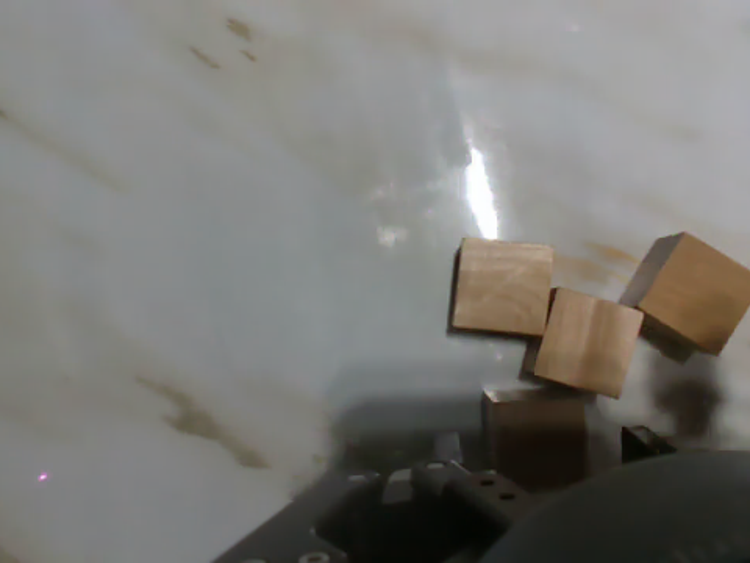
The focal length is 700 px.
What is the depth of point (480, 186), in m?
0.241
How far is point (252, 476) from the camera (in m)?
0.233
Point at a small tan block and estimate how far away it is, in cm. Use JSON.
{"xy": [505, 268], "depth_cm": 20.9}
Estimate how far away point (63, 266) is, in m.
0.238
